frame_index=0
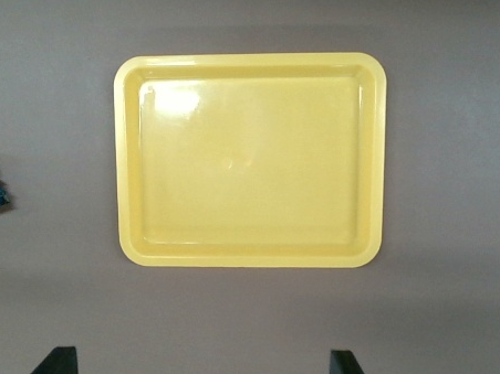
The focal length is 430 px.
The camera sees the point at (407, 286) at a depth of 22in.
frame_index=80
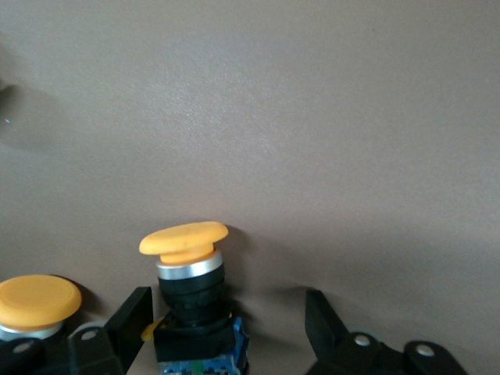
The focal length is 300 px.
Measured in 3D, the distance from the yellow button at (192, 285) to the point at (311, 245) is 2in.
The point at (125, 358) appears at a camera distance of 5in.
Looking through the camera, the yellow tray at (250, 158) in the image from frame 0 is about 22in away.
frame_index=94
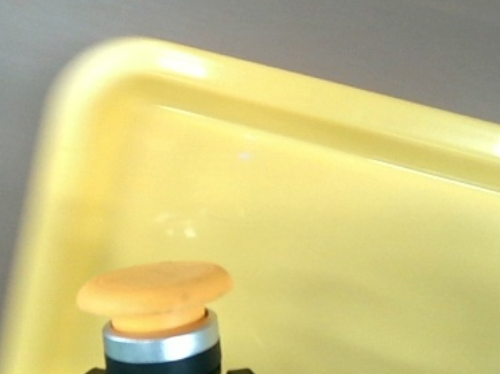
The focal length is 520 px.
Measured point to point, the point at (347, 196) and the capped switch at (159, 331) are 5in apart.
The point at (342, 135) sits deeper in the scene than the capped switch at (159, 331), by 4in.
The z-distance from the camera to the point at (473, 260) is 9in.
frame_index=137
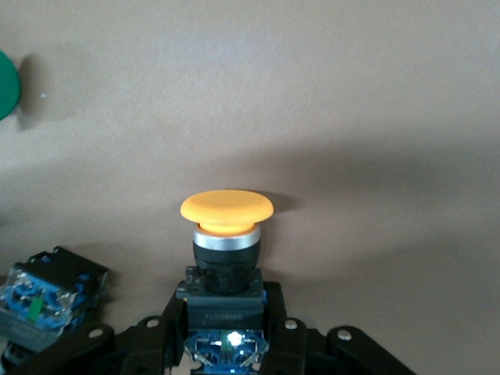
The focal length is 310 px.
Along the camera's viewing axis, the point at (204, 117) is 6in out.
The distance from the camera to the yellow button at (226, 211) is 5in.
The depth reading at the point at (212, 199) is 5in.
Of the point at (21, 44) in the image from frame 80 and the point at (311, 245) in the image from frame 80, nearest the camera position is the point at (311, 245) in the image from frame 80.
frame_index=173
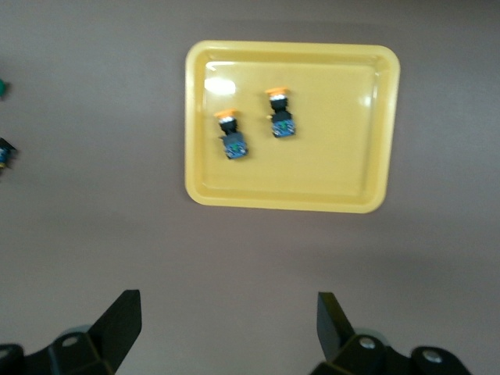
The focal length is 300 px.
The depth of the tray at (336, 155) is 20in.
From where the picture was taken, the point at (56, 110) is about 21in away.
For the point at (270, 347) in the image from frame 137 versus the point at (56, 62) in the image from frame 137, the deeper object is the point at (56, 62) in the image from frame 137.
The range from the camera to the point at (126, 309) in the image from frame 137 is 7in.
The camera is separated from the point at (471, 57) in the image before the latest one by 5in.
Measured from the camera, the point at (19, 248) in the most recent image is 23in away.
